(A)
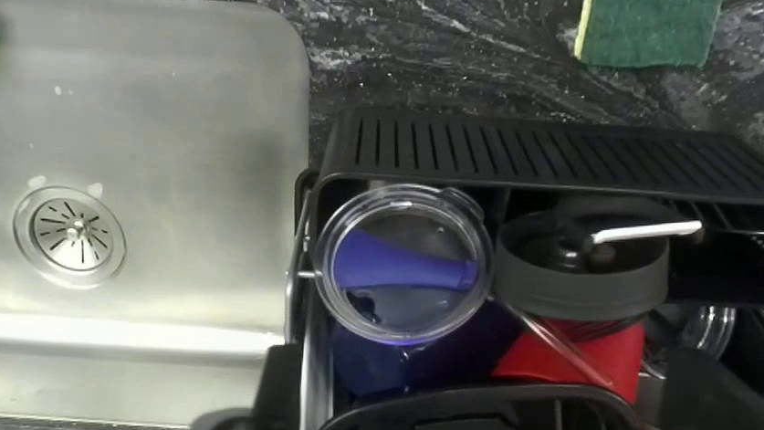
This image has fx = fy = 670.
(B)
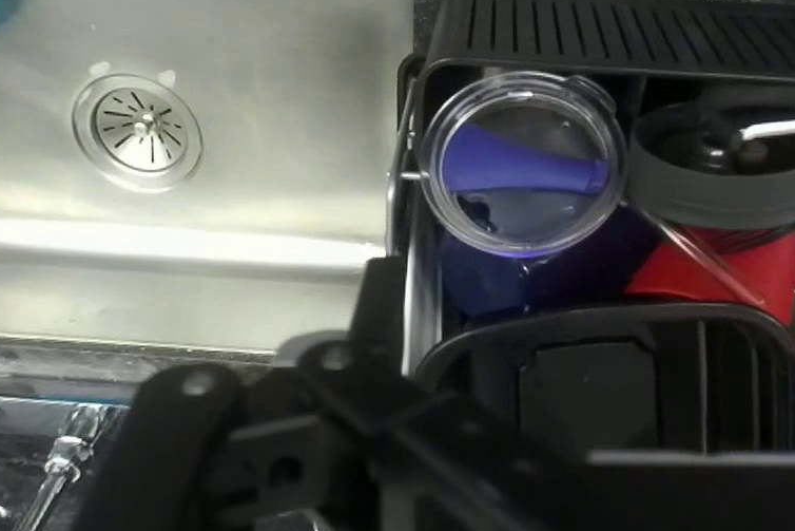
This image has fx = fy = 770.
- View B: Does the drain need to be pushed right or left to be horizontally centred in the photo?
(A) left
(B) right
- (B) right
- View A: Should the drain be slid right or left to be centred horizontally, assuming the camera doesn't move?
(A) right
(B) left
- (A) right
